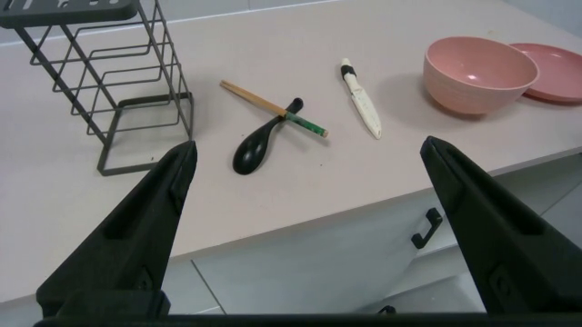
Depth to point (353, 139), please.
Close to 409 mm.
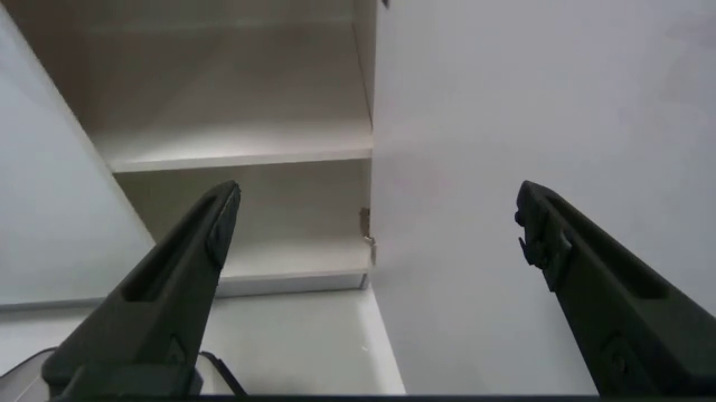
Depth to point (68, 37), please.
Close to 717 mm.
